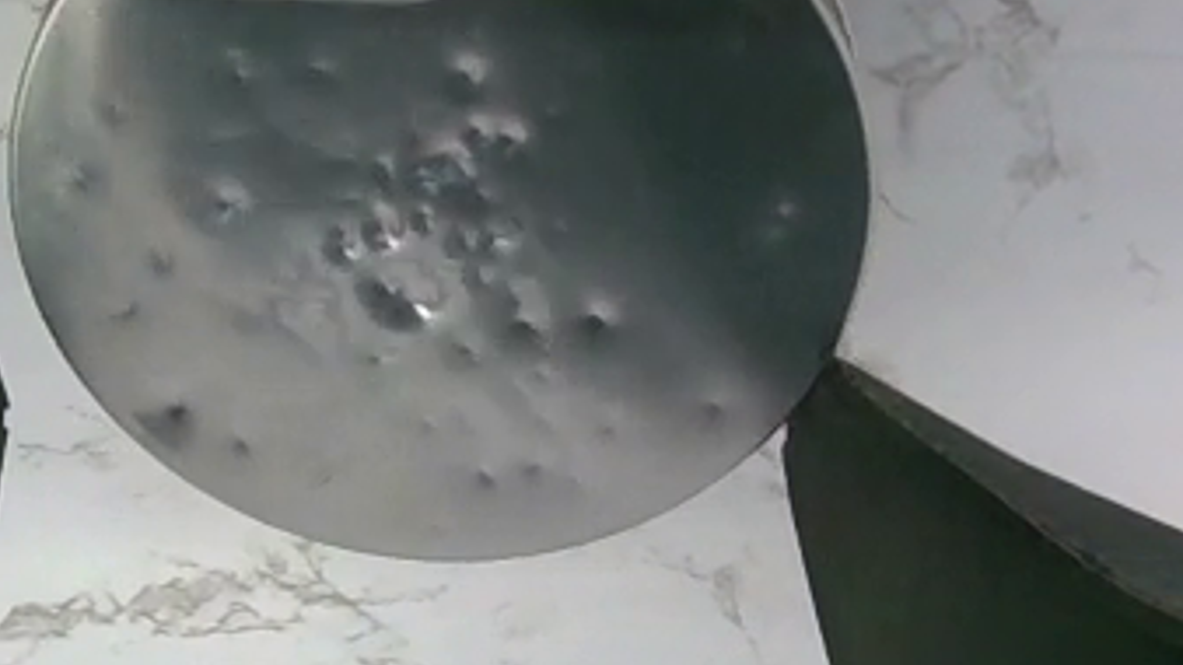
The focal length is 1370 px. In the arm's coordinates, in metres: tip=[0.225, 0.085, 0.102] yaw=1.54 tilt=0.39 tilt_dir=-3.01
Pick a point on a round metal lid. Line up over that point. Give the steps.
Round metal lid: pixel (467, 274)
Where the gripper would land: (385, 397)
Offset right in the picture ≈ 0.008 m
Offset up in the picture ≈ 0.019 m
Picture right, in the arm's axes = (cos(yaw), sin(yaw)) = (cos(1.54), sin(1.54)) = (0.031, 1.000)
Picture up, in the arm's axes = (-sin(yaw), cos(yaw)) = (-1.000, 0.031)
Move = offset right × picture right + offset up × picture up = 0.008 × (0.031, 1.000) + 0.019 × (-1.000, 0.031) = (-0.019, 0.009) m
Goal = tip + move = (0.225, 0.085) + (-0.019, 0.009) = (0.206, 0.094) m
Distance to move = √((-0.019)² + 0.009²) = 0.021 m
Already lined up (within 0.02 m)? 0.021 ≥ 0.02, so no
